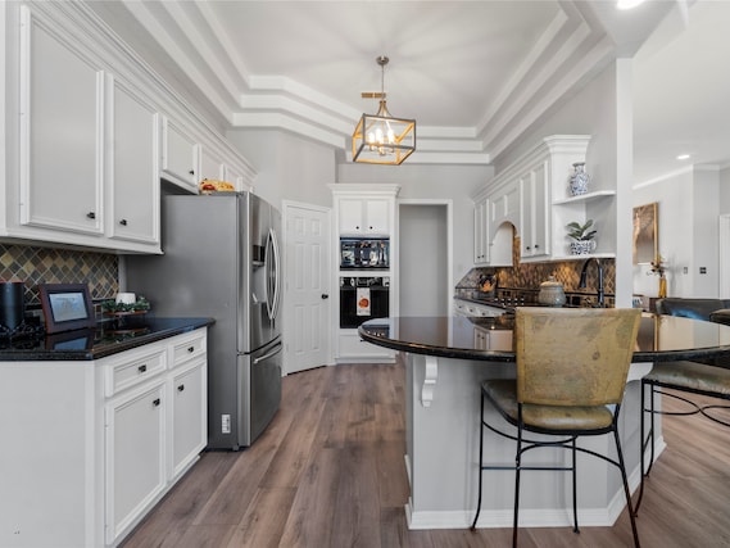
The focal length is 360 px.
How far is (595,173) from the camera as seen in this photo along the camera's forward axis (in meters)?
3.01

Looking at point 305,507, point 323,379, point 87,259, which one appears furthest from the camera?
point 323,379

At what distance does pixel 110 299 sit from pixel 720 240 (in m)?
8.47

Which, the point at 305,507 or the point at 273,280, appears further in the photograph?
the point at 273,280

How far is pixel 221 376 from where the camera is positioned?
2490 millimetres

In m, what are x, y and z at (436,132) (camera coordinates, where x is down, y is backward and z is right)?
(-2.01, -5.15, 1.04)

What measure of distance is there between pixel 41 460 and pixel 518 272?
471cm

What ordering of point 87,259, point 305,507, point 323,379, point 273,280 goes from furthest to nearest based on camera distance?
point 323,379 > point 273,280 > point 87,259 > point 305,507

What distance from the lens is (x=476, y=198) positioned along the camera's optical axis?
17.4 ft

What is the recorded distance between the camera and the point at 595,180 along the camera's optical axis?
9.89ft

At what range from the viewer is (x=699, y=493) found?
1.90 metres

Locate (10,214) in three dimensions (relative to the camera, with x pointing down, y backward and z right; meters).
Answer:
(-0.23, -1.48, -1.37)

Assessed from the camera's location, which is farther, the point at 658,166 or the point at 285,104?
the point at 658,166

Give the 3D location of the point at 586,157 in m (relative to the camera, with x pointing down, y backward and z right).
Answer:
(-1.03, -3.14, 1.97)

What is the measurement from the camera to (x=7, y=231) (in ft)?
4.81

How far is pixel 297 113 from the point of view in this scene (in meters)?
4.28

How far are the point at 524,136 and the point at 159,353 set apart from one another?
4.37 m

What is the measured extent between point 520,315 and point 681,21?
8.18 feet

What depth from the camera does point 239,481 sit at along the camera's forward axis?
7.01ft

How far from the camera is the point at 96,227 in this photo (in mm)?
1885

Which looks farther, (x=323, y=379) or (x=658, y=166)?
(x=658, y=166)

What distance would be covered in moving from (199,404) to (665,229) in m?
8.06

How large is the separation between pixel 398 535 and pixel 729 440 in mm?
2558
